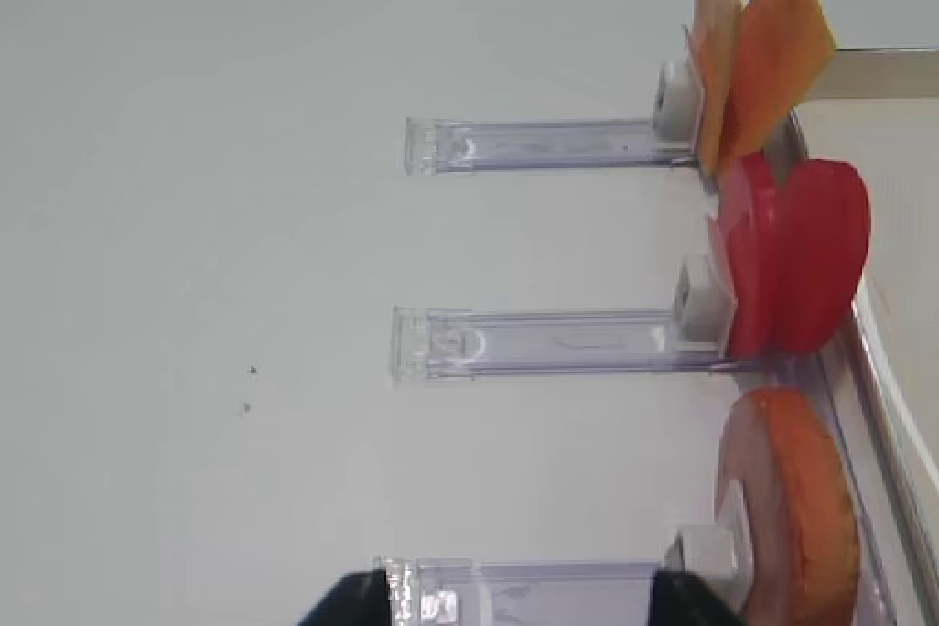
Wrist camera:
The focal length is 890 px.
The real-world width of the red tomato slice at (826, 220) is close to 31 mm.
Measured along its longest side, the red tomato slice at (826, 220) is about 73 mm.
